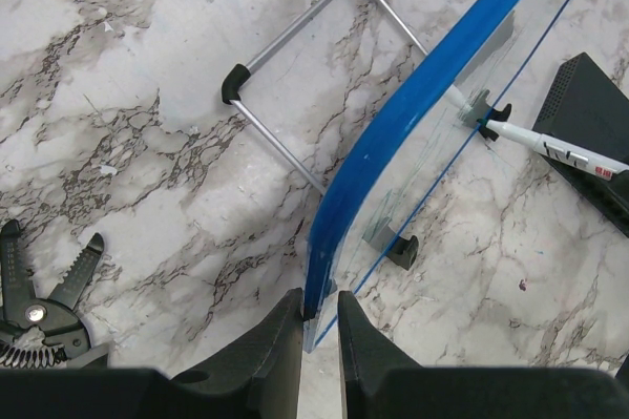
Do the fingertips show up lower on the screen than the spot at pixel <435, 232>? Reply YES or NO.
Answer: YES.
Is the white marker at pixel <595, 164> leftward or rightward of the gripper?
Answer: Easy: right.
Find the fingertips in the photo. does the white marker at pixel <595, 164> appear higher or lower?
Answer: The white marker at pixel <595, 164> is higher in the photo.
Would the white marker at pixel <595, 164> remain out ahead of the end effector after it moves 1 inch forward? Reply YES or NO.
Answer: YES
